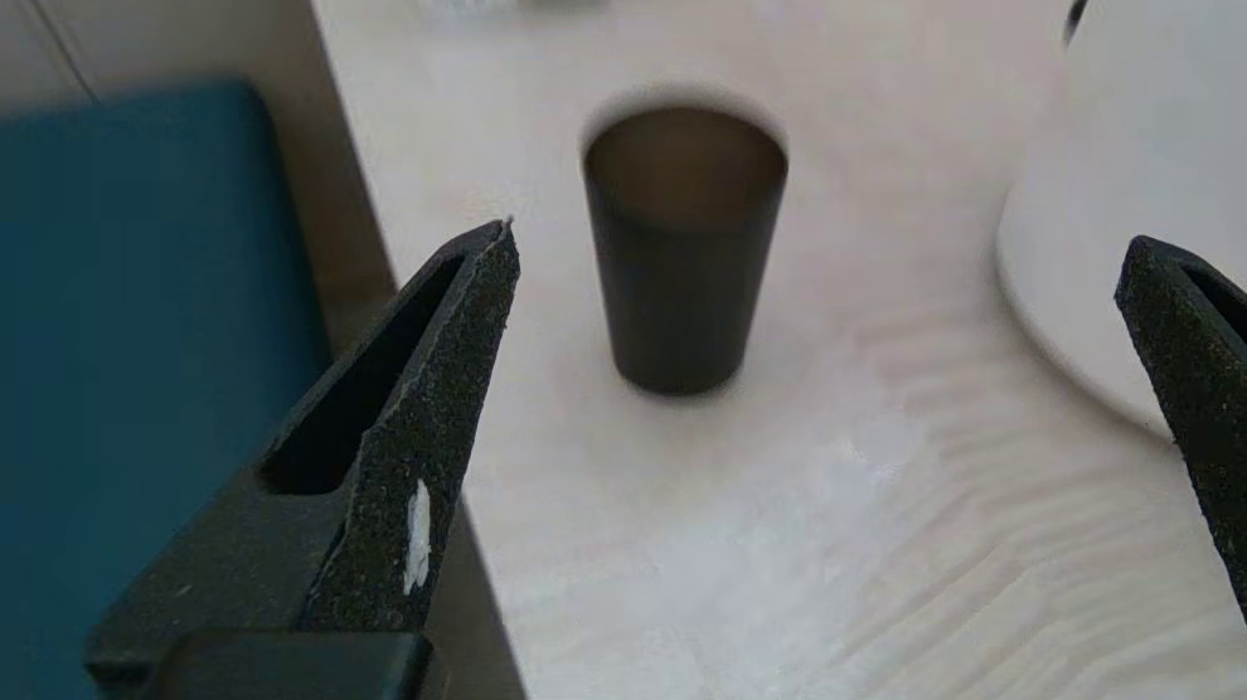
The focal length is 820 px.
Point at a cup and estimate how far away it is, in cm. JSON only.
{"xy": [683, 248], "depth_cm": 28.6}
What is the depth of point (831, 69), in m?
0.573
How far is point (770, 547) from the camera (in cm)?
31.8
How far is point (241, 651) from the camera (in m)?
0.063
